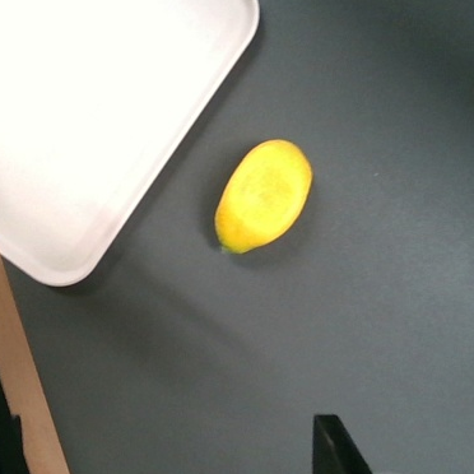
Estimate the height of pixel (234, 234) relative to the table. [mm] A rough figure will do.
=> 33
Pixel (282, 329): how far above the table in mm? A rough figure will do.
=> 0
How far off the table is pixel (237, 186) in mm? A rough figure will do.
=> 35
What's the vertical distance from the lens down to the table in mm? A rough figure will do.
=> 372
